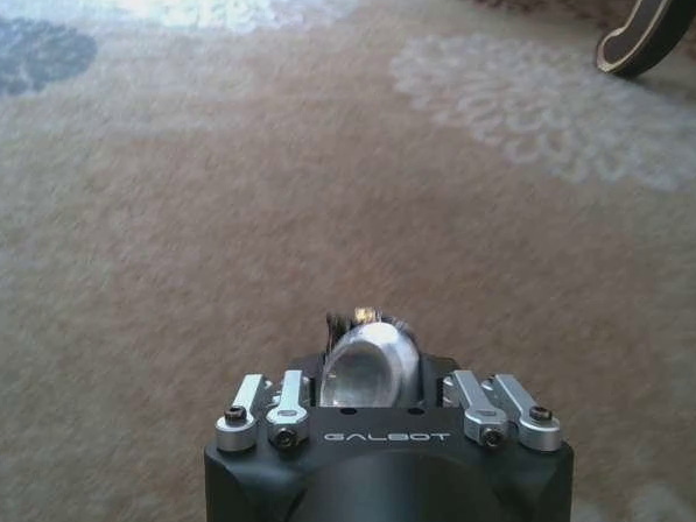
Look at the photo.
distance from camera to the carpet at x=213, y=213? ~14in.
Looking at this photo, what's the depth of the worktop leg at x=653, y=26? ~24in.
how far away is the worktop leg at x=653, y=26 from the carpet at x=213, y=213 ~25in.
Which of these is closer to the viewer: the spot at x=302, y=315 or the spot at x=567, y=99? The spot at x=302, y=315.
